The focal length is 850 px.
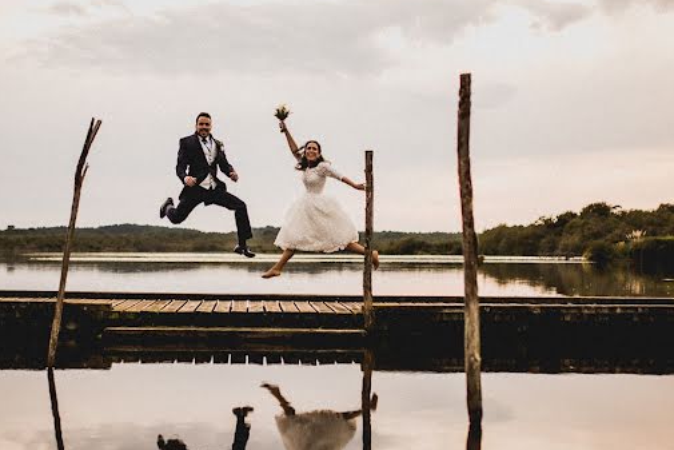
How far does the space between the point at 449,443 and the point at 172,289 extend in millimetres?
19043

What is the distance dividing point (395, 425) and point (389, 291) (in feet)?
60.0

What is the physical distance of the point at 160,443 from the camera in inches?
317

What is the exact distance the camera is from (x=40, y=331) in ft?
47.9

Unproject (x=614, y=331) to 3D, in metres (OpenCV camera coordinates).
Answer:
(4.90, 1.91, 15.43)

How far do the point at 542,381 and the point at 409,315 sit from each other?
2694mm

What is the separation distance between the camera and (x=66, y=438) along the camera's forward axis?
8256mm

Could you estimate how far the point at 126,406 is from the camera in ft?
32.7

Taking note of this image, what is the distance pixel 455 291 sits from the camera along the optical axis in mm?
28461

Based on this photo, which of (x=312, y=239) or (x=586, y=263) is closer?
(x=312, y=239)

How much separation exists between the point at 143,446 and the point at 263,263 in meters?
53.3

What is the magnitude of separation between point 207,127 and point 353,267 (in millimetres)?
43107

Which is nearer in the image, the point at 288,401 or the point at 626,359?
the point at 288,401

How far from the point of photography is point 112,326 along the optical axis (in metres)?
13.7

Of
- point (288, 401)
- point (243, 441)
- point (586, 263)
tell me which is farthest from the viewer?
point (586, 263)

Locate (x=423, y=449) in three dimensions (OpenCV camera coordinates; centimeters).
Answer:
(82, 214, 813)

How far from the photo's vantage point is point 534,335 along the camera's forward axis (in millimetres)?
15308

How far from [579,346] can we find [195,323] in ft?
22.4

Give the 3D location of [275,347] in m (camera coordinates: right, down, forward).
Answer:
(-1.01, 2.01, 13.81)

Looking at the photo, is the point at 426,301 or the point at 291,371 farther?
the point at 426,301

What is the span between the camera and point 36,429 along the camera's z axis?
28.5 ft

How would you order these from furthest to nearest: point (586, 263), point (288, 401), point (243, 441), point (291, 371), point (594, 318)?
point (586, 263)
point (594, 318)
point (291, 371)
point (288, 401)
point (243, 441)

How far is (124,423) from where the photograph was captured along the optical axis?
29.4ft
